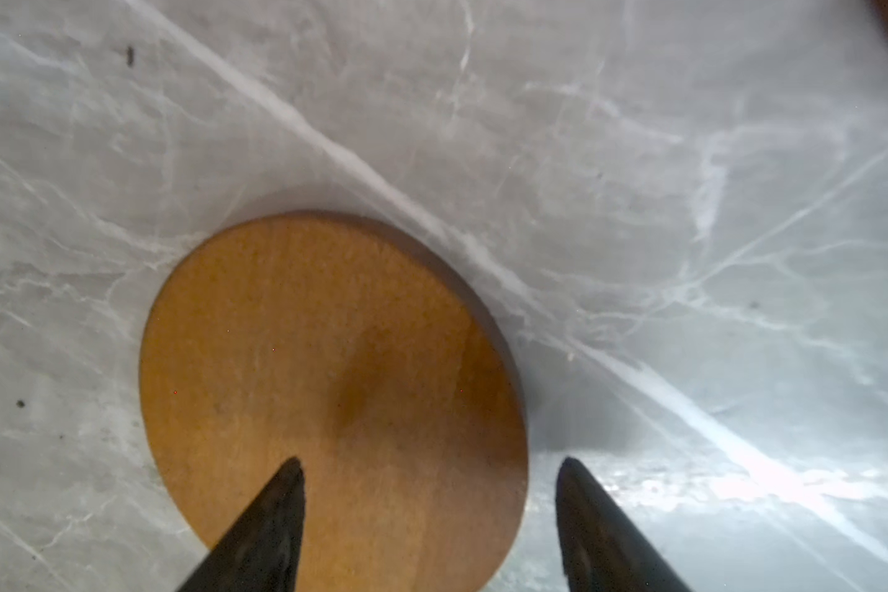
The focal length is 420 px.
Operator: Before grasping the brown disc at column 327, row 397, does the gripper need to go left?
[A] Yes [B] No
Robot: [A] Yes
